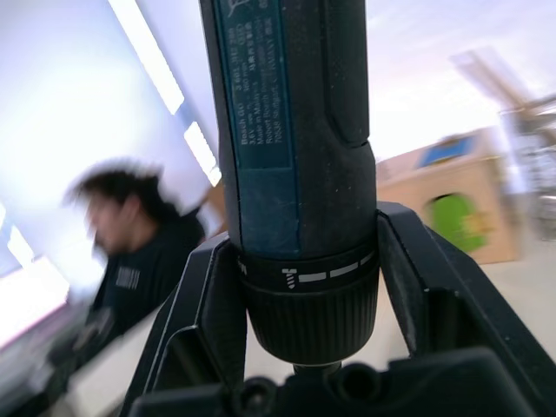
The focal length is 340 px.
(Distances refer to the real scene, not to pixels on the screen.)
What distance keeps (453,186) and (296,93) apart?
0.331 metres

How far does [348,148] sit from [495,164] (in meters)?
0.332

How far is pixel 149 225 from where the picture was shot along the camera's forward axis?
0.931 metres

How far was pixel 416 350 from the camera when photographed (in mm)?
66

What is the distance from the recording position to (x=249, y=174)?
0.072 metres

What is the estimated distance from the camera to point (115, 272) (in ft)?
2.921

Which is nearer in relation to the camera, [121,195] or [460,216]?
[460,216]

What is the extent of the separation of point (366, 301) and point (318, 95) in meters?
0.051

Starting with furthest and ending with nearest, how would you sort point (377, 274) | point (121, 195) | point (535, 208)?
point (121, 195)
point (535, 208)
point (377, 274)

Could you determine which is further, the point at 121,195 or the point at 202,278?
the point at 121,195

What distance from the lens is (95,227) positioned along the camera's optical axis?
2.981 feet

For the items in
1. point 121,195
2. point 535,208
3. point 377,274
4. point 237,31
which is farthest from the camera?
point 121,195

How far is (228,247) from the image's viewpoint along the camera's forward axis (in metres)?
0.084

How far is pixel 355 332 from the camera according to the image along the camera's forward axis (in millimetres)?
88

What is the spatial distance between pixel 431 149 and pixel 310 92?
0.384 m

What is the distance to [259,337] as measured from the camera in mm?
92

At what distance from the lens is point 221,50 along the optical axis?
0.067 m

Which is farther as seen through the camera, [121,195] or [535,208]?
[121,195]

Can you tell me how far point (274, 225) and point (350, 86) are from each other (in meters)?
0.033

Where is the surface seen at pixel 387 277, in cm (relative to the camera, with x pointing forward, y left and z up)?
(8.3, -2.6, -1.8)

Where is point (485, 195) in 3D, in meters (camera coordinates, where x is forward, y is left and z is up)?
(0.348, -0.212, 0.009)

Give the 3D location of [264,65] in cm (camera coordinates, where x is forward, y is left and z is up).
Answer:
(6.4, 0.3, 2.6)

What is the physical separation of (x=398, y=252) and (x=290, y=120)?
0.035m
